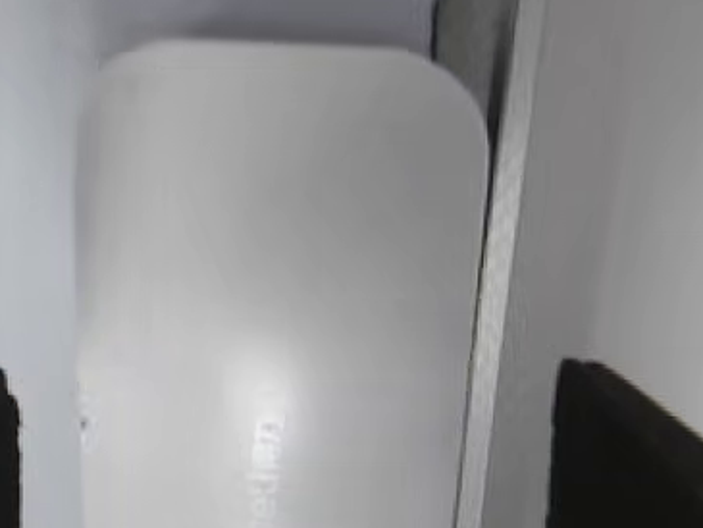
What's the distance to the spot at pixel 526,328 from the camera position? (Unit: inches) About 7.3 in
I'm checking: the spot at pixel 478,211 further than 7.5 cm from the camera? Yep
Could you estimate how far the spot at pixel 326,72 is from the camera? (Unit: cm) About 15.0 cm
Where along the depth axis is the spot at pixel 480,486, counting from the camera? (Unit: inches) About 7.8 in
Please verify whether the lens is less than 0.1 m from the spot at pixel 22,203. Nope
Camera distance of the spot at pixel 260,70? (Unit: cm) About 14.9 cm
